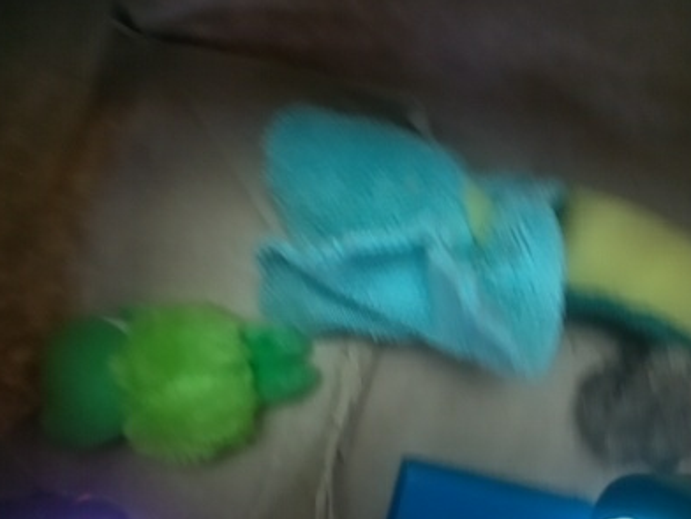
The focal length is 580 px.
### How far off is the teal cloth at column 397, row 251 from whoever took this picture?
The teal cloth at column 397, row 251 sits about 0.135 m away.

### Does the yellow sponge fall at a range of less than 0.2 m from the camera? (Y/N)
Y

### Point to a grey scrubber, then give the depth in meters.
column 640, row 406, 0.164 m

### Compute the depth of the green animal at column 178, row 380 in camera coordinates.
Looks like 0.156 m.

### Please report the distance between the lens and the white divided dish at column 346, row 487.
I don't see the white divided dish anywhere in the frame.

